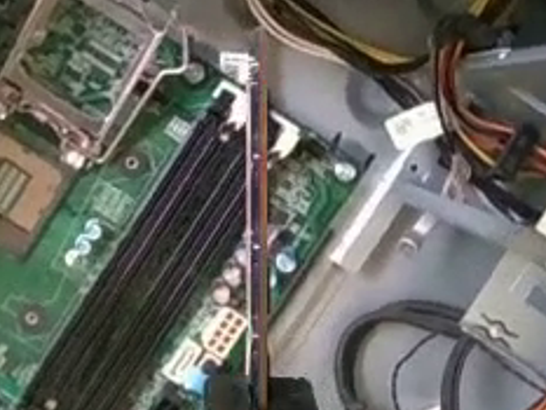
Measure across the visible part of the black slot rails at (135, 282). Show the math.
Real span: about 3.5 cm
Edge pixels: (108, 265), (183, 313)
Span in pixels = sqrt((183 - 108)^2 + (313 - 265)^2) = 89 px
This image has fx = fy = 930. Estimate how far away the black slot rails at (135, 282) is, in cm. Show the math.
Distance from the camera = focal length * real span / span in pixels = 930 * 3.5 / 89 = 36.6 cm
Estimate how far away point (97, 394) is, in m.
0.369
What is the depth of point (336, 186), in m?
0.372
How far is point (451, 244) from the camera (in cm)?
38.8
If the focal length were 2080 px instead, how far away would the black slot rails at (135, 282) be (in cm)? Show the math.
Distance from the camera = focal length * real span / span in pixels = 2080 * 3.5 / 89 = 81.8 cm
